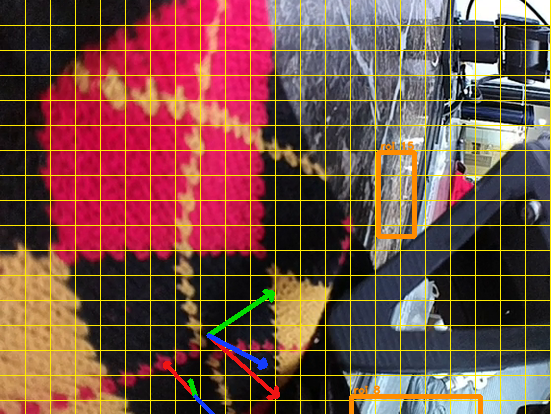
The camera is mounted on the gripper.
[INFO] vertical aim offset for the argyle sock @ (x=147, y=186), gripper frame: 6.8 centimeters up
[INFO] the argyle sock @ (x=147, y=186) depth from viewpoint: 4.2 centimeters
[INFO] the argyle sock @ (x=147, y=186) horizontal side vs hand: left
